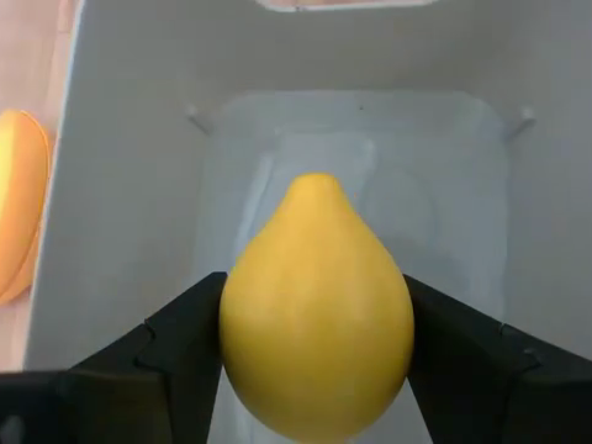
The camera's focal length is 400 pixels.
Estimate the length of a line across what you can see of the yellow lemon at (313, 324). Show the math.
Physical size ≈ 4.6 cm
Opposite edges: (253, 239), (379, 417)
Apparent size = √((379 - 253)² + (417 - 239)²) = 218 px
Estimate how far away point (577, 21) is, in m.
0.111
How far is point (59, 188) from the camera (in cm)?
10.2
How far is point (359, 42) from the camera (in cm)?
13.9
